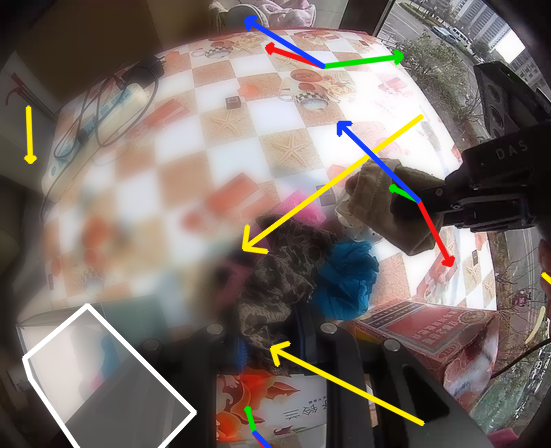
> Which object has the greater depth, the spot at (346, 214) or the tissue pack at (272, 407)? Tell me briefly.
The spot at (346, 214) sits farther back.
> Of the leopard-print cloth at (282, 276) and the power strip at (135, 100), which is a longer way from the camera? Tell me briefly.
It would be the power strip.
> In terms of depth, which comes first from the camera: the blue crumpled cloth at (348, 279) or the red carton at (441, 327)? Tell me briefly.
The red carton is nearer.
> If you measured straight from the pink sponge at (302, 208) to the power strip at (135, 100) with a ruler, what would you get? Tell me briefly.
I get 289 millimetres.
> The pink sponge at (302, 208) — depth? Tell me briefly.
Depth: 212 millimetres.
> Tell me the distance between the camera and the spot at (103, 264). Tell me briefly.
205 millimetres from the camera.
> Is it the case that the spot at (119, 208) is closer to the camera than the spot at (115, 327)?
No
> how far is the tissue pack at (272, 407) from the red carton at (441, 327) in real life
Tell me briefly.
Approximately 150 millimetres.
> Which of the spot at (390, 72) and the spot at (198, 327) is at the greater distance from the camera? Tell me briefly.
the spot at (390, 72)
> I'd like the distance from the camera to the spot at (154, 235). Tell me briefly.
Roughly 216 millimetres.
